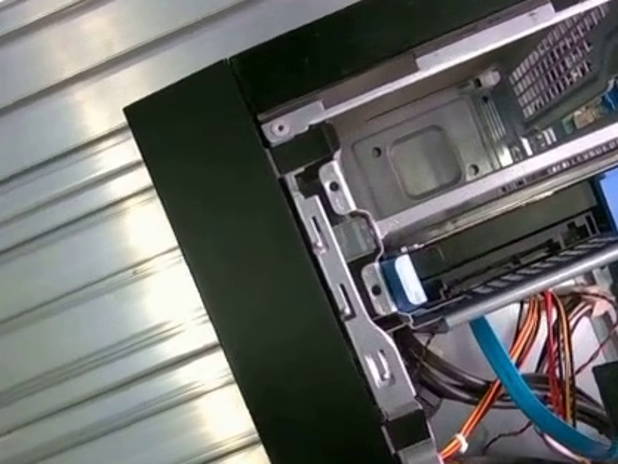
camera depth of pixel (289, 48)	17.9 cm.
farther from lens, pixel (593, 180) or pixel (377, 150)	Pixel (377, 150).
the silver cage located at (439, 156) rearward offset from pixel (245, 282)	17.1 cm.
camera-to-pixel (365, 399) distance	17.6 cm.
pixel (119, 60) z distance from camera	36.5 cm.
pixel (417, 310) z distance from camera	20.2 cm.
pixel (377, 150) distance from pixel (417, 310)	16.7 cm.
